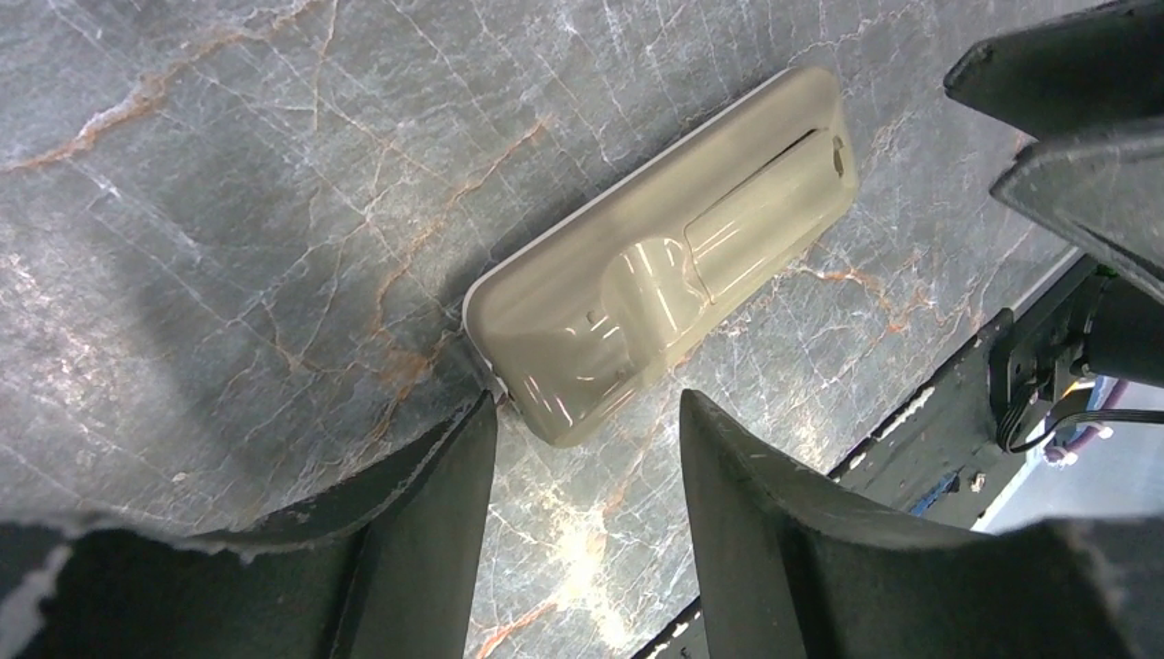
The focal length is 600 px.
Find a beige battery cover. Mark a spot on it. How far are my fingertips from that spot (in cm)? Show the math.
Where the fingertips would meet: at (583, 405), depth ≈ 14.9 cm
Beige battery cover: at (608, 298), depth ≈ 14.0 cm
Ahead = object depth − fingertip depth = 14.0 − 14.9 = -0.9 cm
Right of the fingertips ≈ 0.6 cm
Down from the fingertips ≈ -2.6 cm
Distance = √(ahead² + right² + down²) = √((-0.9)² + 0.6² + (-2.6)²) = 2.8 cm
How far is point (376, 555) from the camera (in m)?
0.068
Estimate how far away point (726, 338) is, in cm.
19.7
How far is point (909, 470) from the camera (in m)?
0.286
